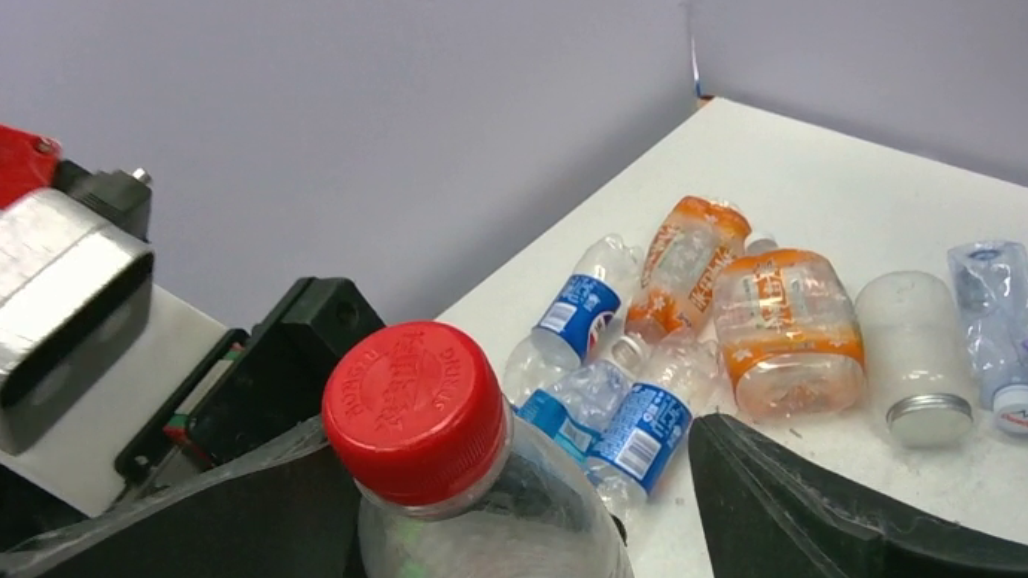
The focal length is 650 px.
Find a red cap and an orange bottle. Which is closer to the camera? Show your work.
Red cap: at (411, 401), depth ≈ 10.9 cm
Orange bottle: at (788, 331), depth ≈ 50.9 cm
Depths: 10.9 < 50.9
Answer: red cap
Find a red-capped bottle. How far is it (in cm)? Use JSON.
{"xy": [495, 554], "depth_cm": 13.7}
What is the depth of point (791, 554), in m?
0.078
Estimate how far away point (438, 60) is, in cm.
64.8
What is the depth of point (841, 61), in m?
0.690
